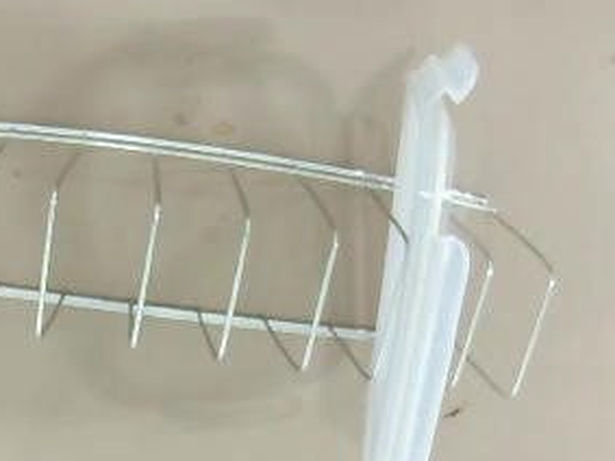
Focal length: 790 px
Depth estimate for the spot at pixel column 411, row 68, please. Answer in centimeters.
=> 42.0
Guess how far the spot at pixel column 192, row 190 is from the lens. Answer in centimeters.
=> 41.2
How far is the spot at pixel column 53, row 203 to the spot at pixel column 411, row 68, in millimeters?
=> 202
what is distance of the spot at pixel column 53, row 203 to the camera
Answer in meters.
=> 0.397
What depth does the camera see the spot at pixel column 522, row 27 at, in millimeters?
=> 426
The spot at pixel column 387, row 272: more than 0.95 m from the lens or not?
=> no
